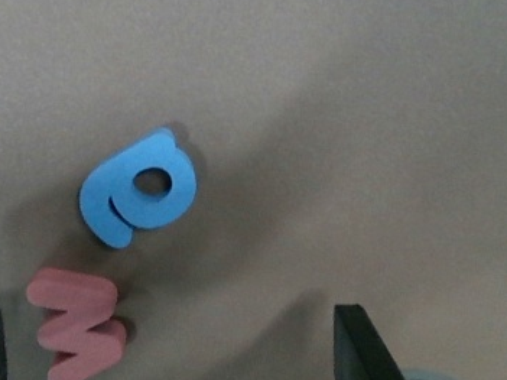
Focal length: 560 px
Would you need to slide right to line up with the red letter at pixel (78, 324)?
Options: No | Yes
No
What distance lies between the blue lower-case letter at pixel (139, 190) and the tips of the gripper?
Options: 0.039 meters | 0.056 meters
0.039 meters
